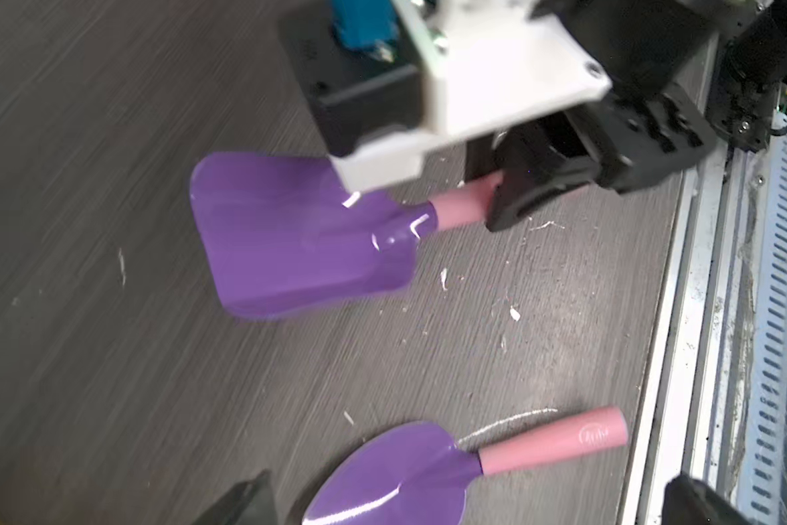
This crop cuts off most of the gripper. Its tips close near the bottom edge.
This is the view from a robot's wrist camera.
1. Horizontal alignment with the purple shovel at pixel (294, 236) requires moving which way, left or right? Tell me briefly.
The answer is left.
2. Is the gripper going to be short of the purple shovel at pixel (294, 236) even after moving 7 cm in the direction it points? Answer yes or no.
yes
